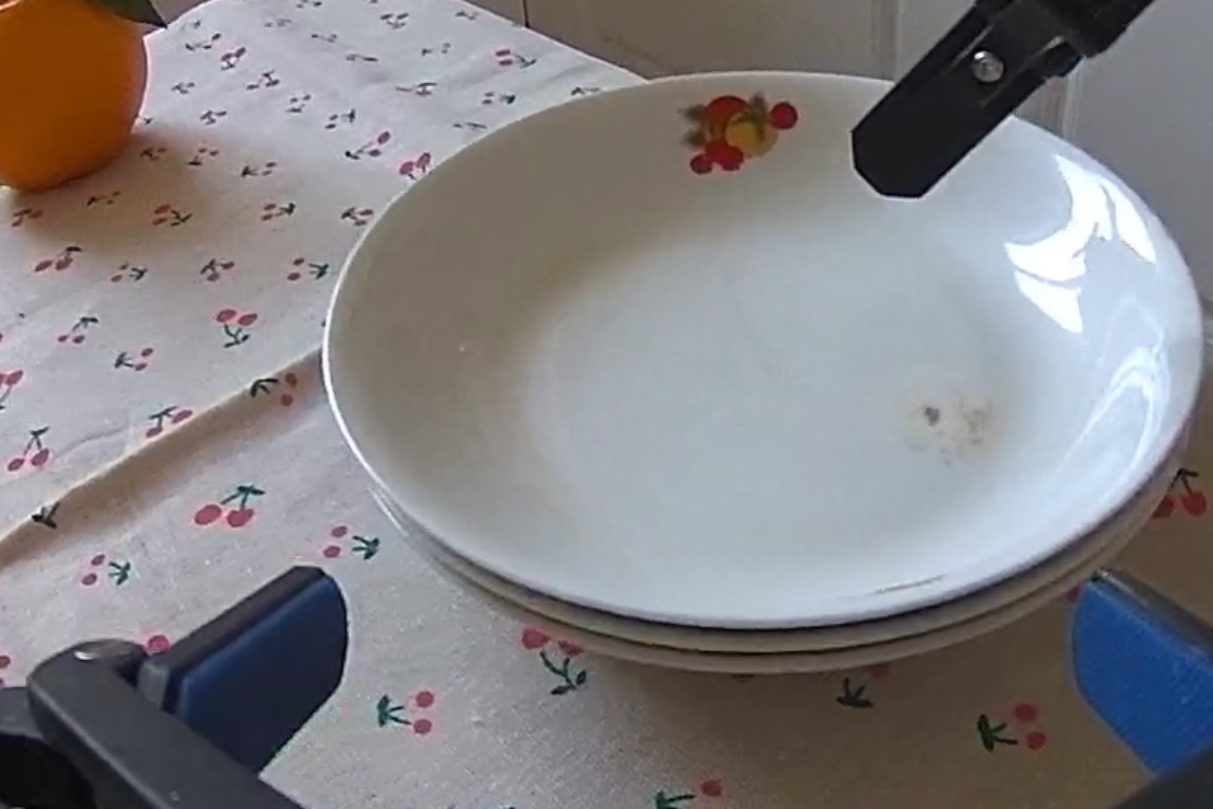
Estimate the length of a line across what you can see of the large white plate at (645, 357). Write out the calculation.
Actual size ≈ 17.3 cm
Opposite edges: (324, 351), (1200, 351)
Apparent size = 1200 - 324 = 876 px
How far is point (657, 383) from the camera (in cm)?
25.5
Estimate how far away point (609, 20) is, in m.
1.22
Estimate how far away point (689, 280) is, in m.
0.28
